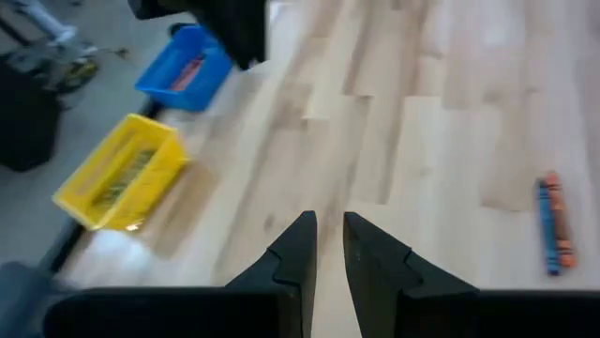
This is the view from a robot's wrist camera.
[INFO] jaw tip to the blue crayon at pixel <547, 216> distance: 26.4 cm
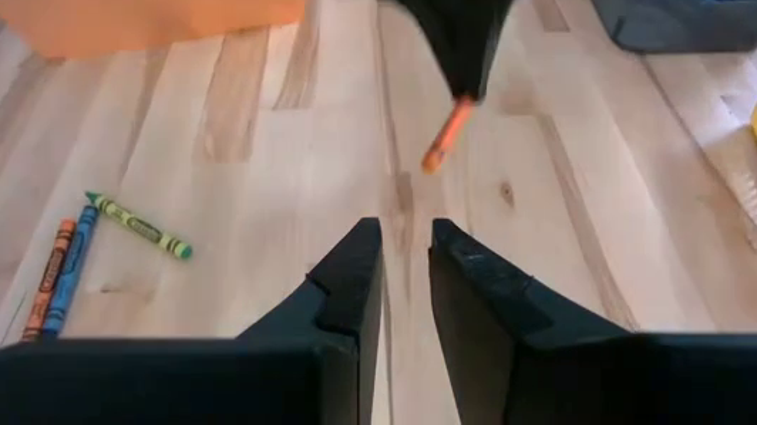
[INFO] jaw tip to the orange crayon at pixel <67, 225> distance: 26.9 cm
